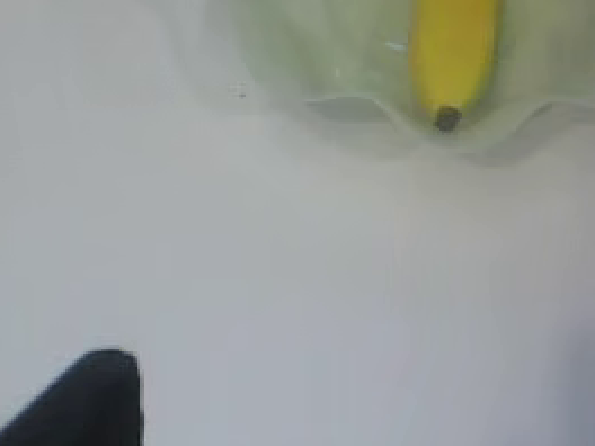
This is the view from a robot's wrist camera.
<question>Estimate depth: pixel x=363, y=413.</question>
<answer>Approximately 41.2 cm</answer>
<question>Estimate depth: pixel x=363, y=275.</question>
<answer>Approximately 43.7 cm</answer>
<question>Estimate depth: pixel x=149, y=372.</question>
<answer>Approximately 41.7 cm</answer>
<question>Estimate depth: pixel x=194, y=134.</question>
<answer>Approximately 46.4 cm</answer>
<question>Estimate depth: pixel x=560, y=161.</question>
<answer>Approximately 46.3 cm</answer>
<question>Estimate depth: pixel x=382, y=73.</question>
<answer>Approximately 47.4 cm</answer>
